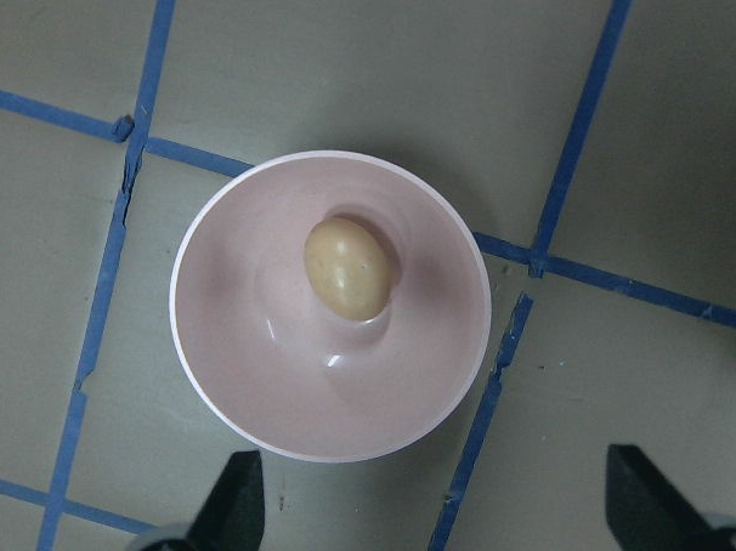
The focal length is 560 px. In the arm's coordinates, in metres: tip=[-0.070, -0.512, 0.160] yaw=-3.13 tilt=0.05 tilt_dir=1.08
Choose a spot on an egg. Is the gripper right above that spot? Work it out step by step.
Egg: pixel (347, 265)
Spot straight below the gripper: (416, 324)
Offset right in the image ≈ -0.036 m
Offset up in the image ≈ 0.037 m
Image right, in the arm's axes = (cos(yaw), sin(yaw)) = (cos(-3.13), sin(-3.13)) = (-1.000, -0.012)
Image up, in the arm's axes = (-sin(yaw), cos(yaw)) = (0.012, -1.000)
Move = offset right · image right + offset up · image up = -0.036 · (-1.000, -0.012) + 0.037 · (0.012, -1.000) = (0.036, -0.037) m
Target = tip + move = (-0.070, -0.512) + (0.036, -0.037) = (-0.034, -0.549) m
Distance to move = √(0.036² + (-0.037)²) = 0.052 m
Lined up (within 0.02 m)? 0.052 ≥ 0.02, so no
